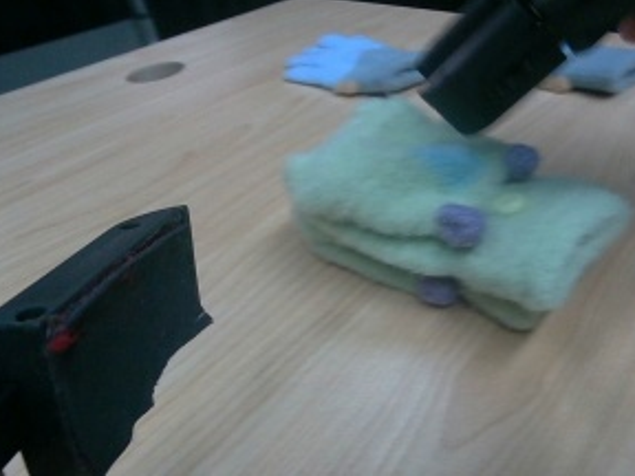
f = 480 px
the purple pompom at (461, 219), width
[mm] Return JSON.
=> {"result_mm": 14}
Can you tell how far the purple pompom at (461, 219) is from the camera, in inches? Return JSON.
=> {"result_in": 5.9}
